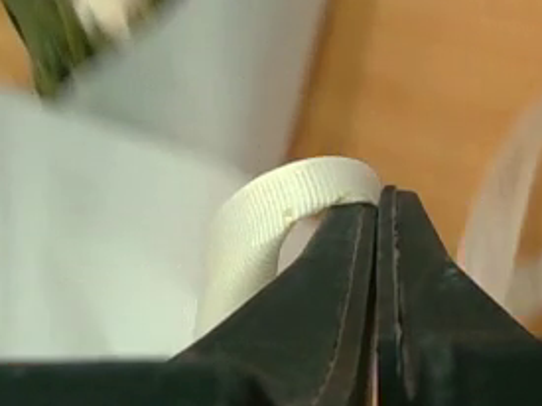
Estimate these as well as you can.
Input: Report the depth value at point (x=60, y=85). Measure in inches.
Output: 17.8 in
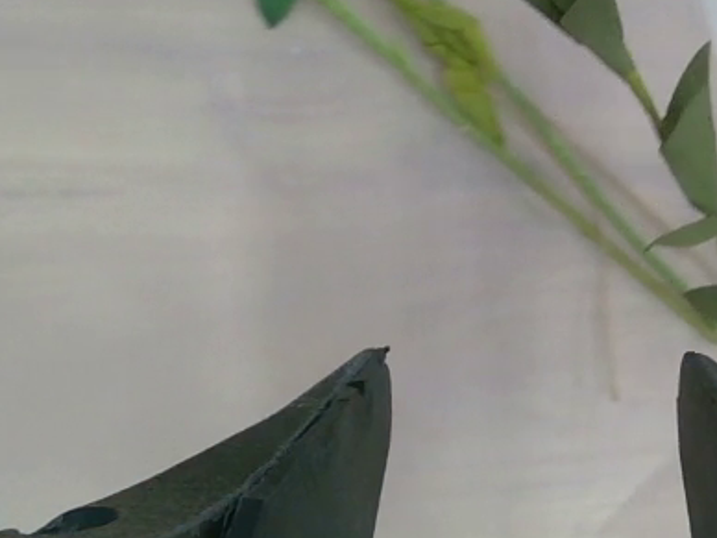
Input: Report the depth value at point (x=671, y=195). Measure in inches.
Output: 15.2 in
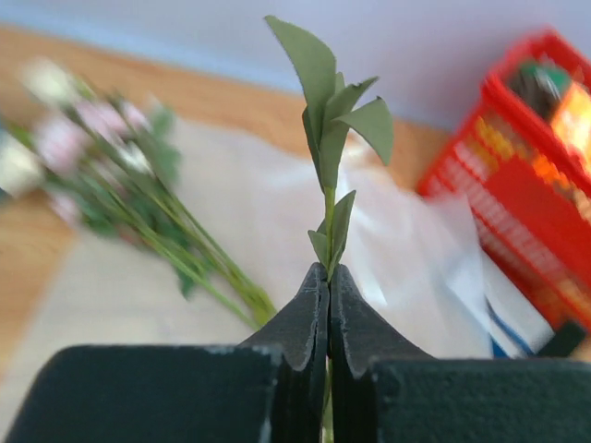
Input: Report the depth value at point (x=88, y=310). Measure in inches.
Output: 16.5 in
